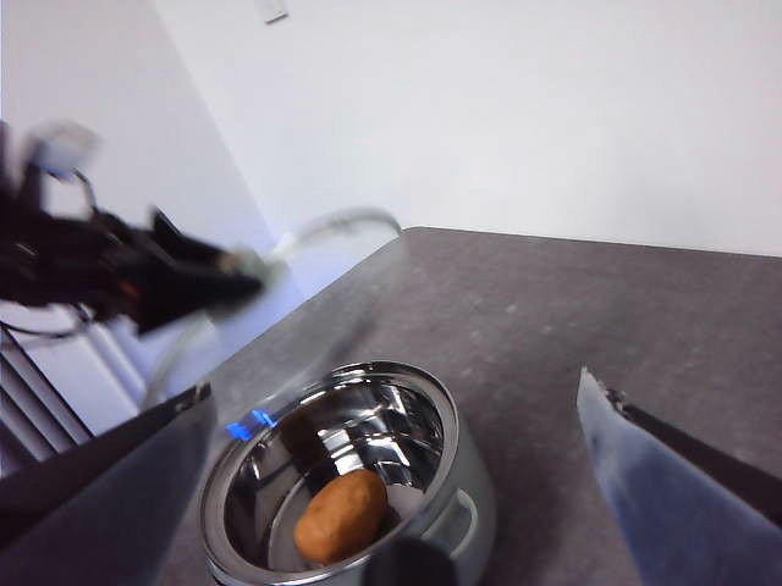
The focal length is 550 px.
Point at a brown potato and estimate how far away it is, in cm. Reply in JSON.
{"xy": [337, 525], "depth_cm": 45.8}
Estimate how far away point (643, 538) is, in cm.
10.6
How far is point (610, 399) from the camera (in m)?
0.118
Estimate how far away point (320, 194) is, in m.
1.390
